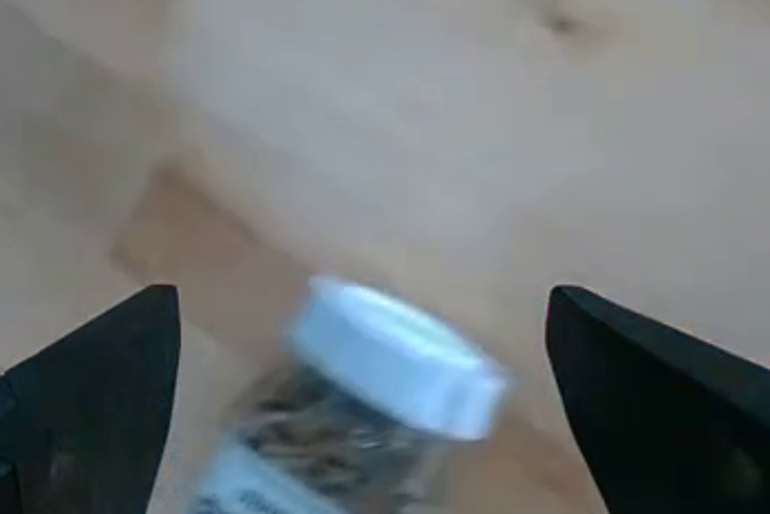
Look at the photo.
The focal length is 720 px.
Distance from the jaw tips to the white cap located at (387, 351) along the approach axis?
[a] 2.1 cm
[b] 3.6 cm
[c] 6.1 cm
a
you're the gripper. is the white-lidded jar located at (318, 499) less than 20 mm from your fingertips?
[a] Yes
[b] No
b
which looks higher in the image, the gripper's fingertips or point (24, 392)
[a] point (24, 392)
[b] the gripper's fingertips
b
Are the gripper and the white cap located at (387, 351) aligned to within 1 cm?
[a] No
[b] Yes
a
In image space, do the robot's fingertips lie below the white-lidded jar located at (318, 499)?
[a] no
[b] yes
a
